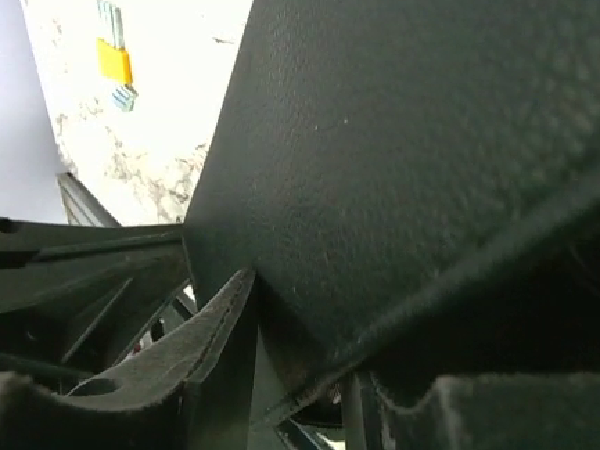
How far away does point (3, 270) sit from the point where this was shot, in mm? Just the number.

208

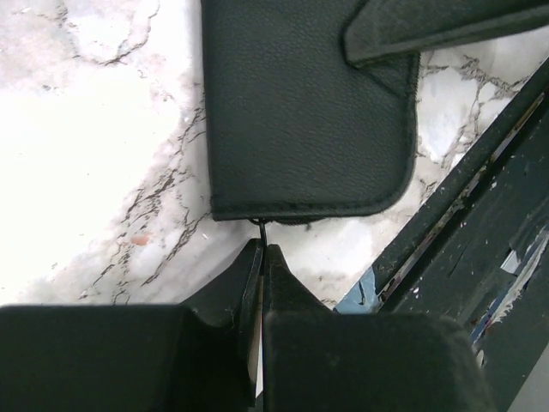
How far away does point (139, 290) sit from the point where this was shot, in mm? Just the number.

135

